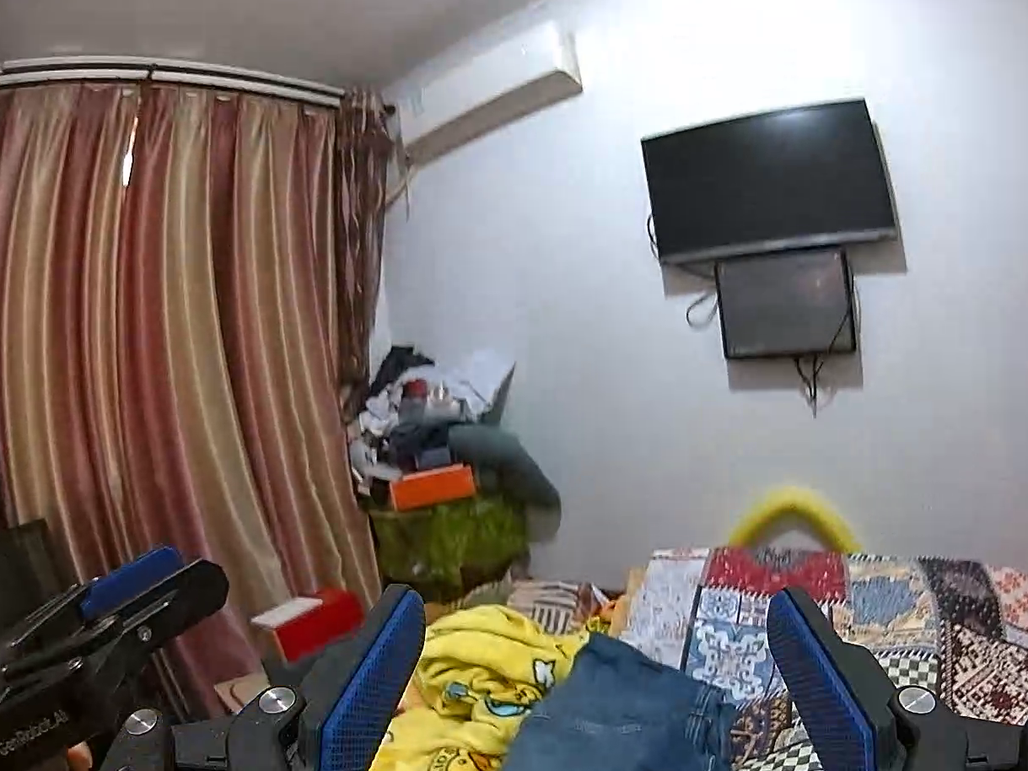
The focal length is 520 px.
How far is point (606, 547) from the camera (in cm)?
191.1
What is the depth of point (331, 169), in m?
1.782
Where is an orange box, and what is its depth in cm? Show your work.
Location: (450, 482)
Endpoints: (391, 495), (473, 479)
Size in the image = sqrt((473 - 391)^2 + (495 - 479)^2) = 84 px
Actual size ≈ 27.3 cm
Depth = focal length * actual size / size in the image = 520 * 27.3 / 84 = 169.0 cm
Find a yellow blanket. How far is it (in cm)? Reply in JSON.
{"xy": [483, 665], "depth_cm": 66.5}
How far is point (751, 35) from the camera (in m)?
1.212
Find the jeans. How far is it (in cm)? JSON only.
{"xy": [624, 752], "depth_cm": 47.2}
